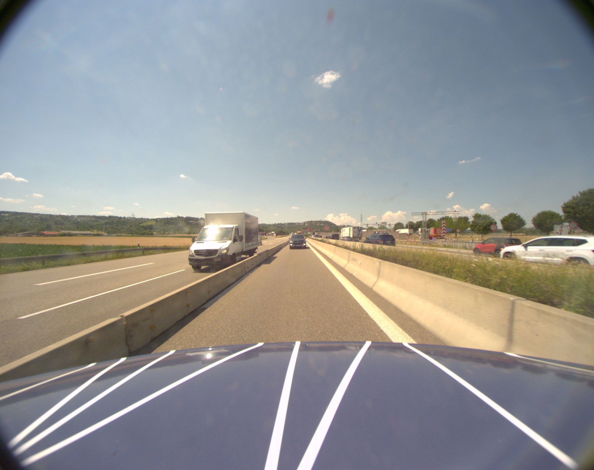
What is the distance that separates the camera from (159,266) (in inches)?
499

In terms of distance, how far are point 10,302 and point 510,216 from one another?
115340 millimetres

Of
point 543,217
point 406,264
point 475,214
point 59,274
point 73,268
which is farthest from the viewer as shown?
point 543,217

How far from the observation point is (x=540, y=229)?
226ft

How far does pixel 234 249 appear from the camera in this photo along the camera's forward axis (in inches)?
412

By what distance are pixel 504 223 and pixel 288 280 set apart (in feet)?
353

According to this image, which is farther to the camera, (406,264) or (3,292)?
(3,292)

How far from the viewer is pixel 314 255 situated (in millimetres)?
16956

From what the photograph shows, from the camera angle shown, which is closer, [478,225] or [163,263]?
[163,263]

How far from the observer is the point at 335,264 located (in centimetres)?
1112

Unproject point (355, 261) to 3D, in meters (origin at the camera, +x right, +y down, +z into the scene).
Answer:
(2.20, 0.92, 7.99)

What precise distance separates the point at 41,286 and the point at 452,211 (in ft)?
177

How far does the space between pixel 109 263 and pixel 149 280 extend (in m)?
10.1

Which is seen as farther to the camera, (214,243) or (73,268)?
(73,268)

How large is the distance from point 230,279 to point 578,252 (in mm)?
13428

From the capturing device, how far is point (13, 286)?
8102 mm

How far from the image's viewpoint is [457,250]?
25.0 meters

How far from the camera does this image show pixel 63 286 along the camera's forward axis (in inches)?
312

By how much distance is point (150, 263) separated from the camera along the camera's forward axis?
567 inches

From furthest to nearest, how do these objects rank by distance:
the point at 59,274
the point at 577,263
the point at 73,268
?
1. the point at 73,268
2. the point at 59,274
3. the point at 577,263

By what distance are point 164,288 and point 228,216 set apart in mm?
5539

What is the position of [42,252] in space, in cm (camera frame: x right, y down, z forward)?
(-3798, 227, 3105)

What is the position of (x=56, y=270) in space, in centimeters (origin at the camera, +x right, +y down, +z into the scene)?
(-1413, 194, 1216)
